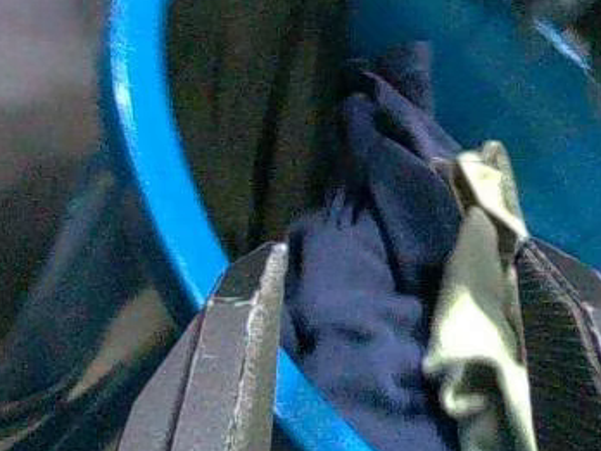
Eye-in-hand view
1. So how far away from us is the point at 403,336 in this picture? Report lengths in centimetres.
27.7cm
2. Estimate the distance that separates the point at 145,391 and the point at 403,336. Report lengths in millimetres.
209mm
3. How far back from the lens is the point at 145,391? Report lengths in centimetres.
7.8cm
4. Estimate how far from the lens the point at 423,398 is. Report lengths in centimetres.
26.4cm
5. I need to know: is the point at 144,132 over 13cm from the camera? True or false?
true
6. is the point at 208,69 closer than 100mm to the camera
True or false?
false
